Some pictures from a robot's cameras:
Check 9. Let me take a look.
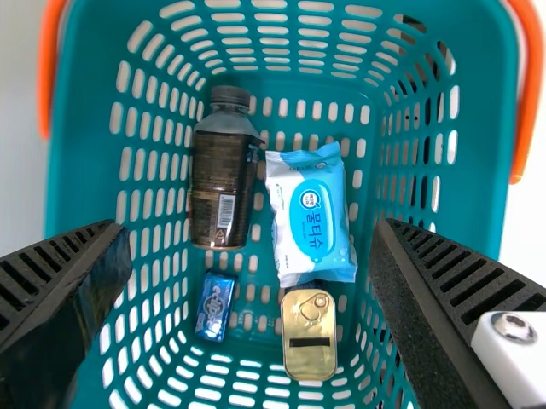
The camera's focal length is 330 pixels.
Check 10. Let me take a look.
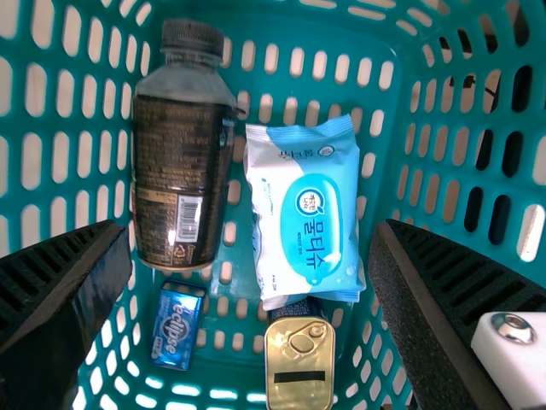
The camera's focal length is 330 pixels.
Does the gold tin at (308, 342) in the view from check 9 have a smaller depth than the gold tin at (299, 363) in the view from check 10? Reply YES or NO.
NO.
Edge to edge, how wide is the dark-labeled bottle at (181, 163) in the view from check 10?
About 6.3 cm.
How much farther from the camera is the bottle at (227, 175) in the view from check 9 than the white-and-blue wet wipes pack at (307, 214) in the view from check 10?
8.6 cm.
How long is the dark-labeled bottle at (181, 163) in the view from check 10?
About 16.4 cm.
